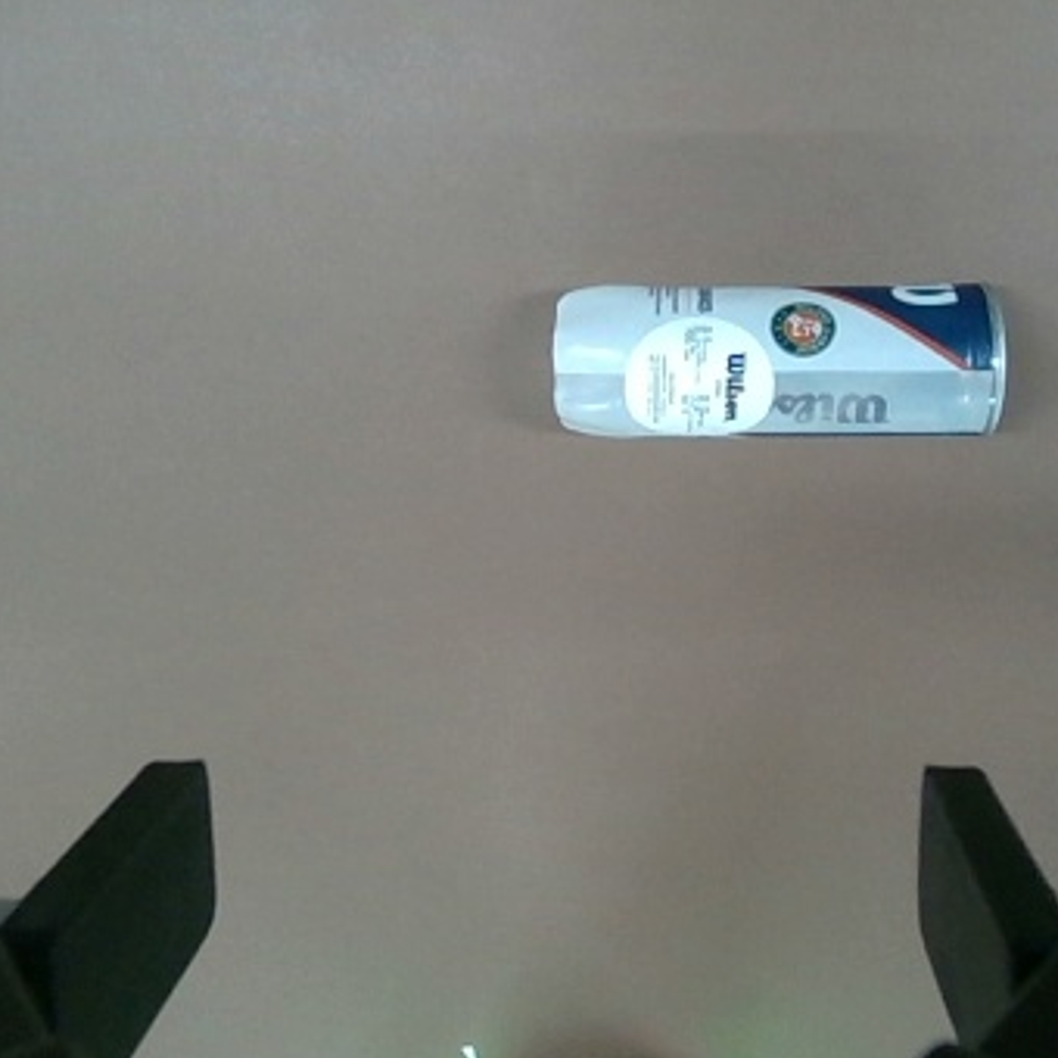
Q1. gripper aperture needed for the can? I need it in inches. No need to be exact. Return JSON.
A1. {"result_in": 3}

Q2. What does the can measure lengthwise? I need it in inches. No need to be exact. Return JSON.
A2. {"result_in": 8}

